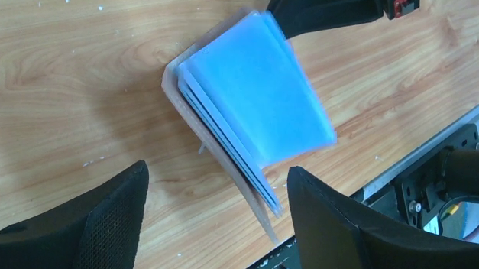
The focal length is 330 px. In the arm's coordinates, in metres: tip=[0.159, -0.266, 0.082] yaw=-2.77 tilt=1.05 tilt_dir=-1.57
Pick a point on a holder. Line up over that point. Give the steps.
Holder: at (257, 97)
Spot straight below the gripper: (157, 165)
Offset right in the picture ≈ 0.055 m
Offset up in the picture ≈ 0.046 m
Picture right, in the arm's axes = (cos(yaw), sin(yaw)) = (cos(-2.77), sin(-2.77)) = (-0.932, -0.363)
Picture up, in the arm's axes = (-sin(yaw), cos(yaw)) = (0.363, -0.932)
Move = offset right × picture right + offset up × picture up = 0.055 × (-0.932, -0.363) + 0.046 × (0.363, -0.932) = (-0.035, -0.063) m
New position = tip + move = (0.159, -0.266) + (-0.035, -0.063) = (0.124, -0.329) m
Length of the move = √((-0.035)² + (-0.063)²) = 0.072 m
Lined up to begin with (within 0.02 m)? 0.072 ≥ 0.02, so no
